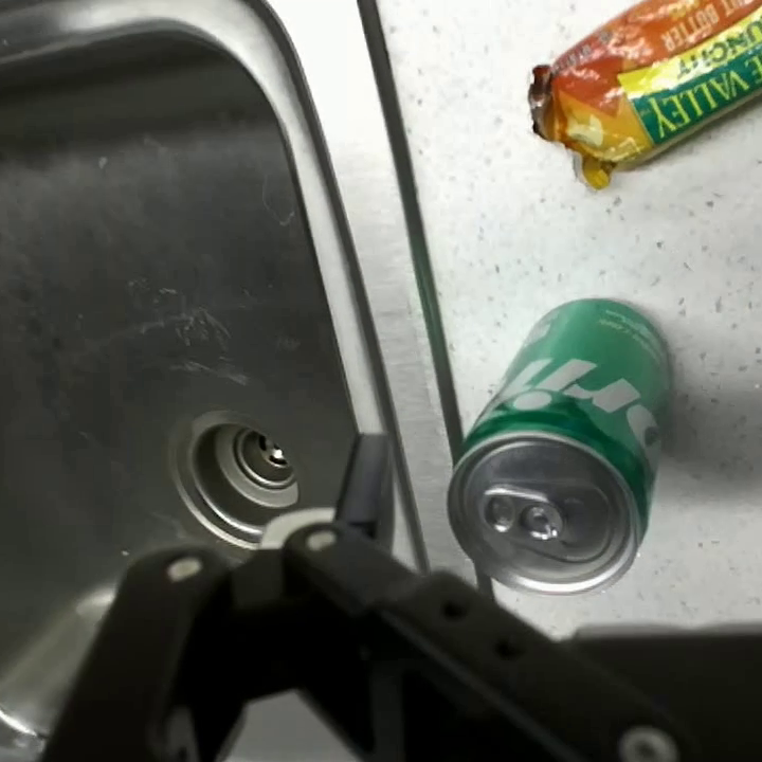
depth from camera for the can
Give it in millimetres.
204
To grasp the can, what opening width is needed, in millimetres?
53
